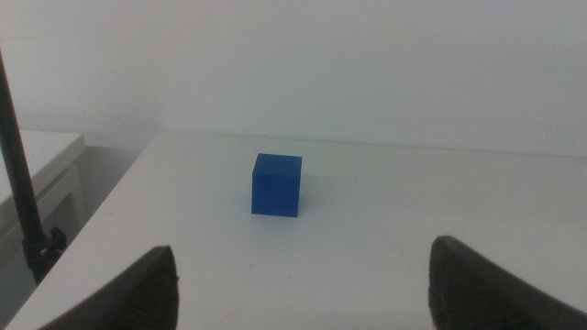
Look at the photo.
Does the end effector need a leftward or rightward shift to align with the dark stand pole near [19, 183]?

The dark stand pole near [19, 183]? left.

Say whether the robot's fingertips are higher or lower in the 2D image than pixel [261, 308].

In the 2D image, the robot's fingertips appear higher than pixel [261, 308].

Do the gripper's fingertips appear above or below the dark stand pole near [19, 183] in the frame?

The gripper's fingertips appear below the dark stand pole near [19, 183] in the frame.

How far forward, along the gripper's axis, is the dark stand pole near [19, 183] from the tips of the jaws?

Approx. 29.7 centimetres.

